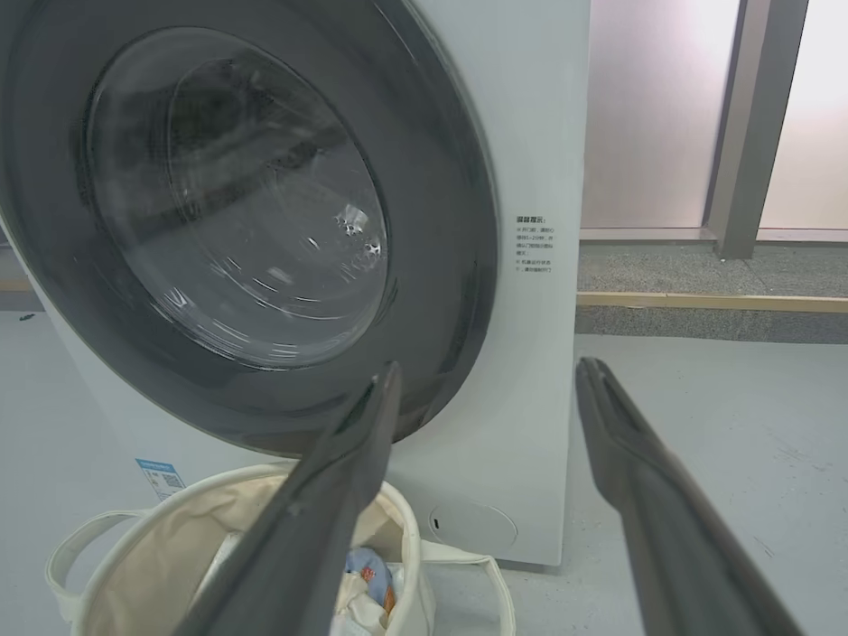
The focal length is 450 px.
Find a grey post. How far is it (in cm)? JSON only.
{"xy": [748, 113], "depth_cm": 100.3}
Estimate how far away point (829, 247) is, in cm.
117.2
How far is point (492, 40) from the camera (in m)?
0.296
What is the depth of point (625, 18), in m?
1.067
